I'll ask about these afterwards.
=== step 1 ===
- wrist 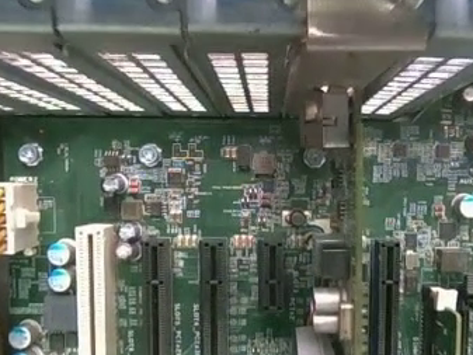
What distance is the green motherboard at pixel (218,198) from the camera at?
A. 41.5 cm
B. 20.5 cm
B. 20.5 cm
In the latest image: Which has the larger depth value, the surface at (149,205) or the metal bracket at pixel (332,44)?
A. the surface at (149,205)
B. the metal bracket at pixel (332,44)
A. the surface at (149,205)
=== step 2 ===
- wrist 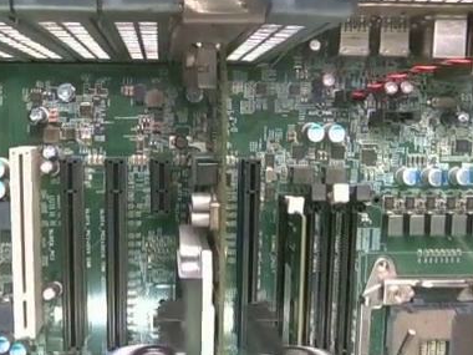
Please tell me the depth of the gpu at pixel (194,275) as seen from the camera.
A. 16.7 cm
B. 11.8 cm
A. 16.7 cm
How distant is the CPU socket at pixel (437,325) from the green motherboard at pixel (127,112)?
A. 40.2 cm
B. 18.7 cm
B. 18.7 cm
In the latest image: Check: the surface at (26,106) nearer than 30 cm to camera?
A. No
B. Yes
B. Yes
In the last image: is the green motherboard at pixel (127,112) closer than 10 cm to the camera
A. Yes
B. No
B. No
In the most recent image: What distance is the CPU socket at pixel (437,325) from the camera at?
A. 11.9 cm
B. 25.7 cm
B. 25.7 cm
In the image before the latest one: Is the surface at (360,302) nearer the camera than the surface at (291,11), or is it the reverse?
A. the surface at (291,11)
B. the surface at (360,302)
A. the surface at (291,11)
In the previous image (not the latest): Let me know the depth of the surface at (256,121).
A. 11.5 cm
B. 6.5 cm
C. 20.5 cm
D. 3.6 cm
C. 20.5 cm
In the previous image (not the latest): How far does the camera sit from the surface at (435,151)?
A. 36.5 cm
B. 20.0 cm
B. 20.0 cm
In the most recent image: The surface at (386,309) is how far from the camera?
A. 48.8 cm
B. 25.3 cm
B. 25.3 cm
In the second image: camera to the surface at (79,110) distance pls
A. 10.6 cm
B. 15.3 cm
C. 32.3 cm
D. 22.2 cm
D. 22.2 cm
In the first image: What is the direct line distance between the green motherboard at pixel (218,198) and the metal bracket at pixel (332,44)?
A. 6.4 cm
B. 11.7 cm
B. 11.7 cm
